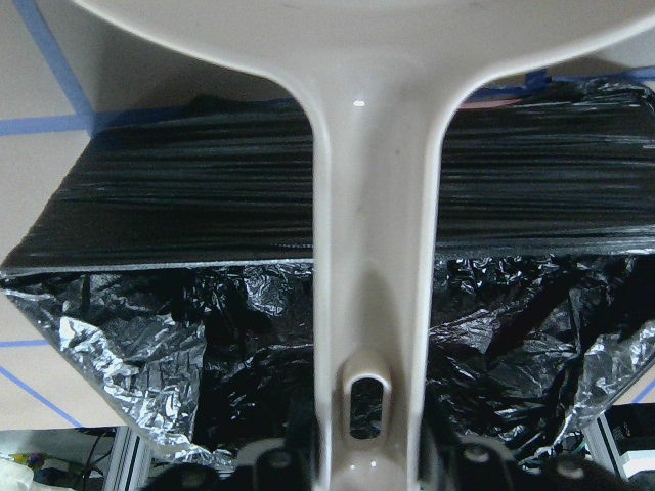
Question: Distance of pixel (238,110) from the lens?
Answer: Its depth is about 25 centimetres.

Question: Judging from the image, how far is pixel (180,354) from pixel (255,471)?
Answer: About 17 centimetres.

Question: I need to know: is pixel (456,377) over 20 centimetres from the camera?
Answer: yes

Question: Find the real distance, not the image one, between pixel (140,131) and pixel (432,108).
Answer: About 19 centimetres, straight-line.

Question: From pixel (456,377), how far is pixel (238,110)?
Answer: I'd say 26 centimetres.

